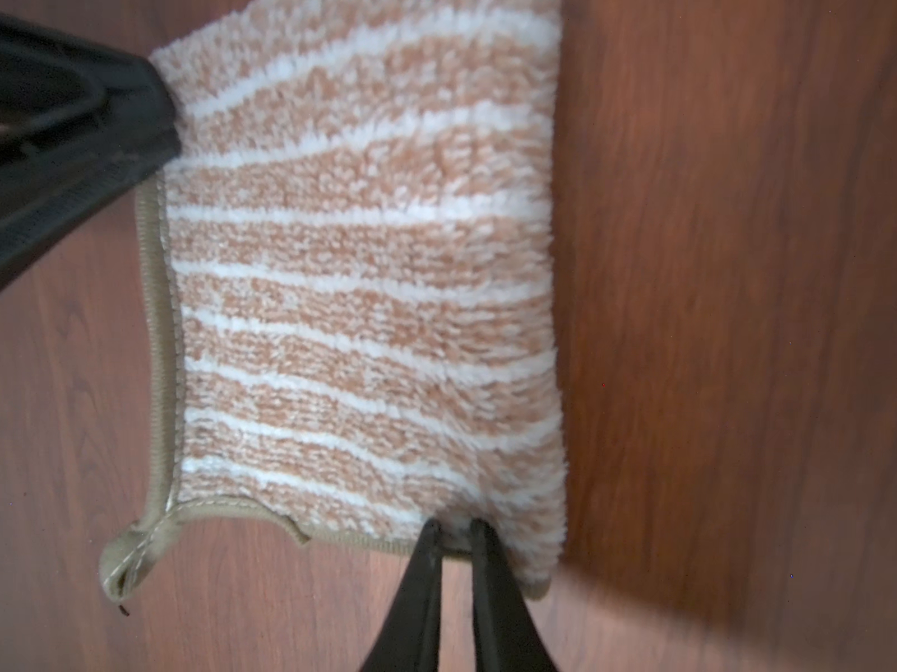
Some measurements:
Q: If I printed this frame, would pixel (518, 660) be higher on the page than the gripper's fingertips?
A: no
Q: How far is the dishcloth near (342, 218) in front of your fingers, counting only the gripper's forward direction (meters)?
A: 0.025
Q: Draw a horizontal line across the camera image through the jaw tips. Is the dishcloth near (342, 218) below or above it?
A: above
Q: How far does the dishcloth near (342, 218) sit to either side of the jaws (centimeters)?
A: left 2.9
